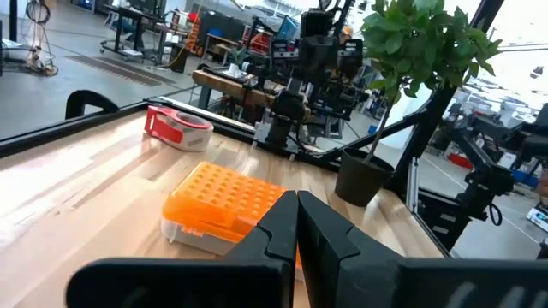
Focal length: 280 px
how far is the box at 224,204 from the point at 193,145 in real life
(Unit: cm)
Approx. 29.1 cm.
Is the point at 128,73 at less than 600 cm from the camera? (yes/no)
Yes.
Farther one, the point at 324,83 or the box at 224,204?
The point at 324,83.
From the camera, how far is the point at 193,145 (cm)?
Approx. 59.6 cm.
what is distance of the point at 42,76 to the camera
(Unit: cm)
Approx. 324.7 cm.
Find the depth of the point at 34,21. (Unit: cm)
Approx. 346.6 cm.
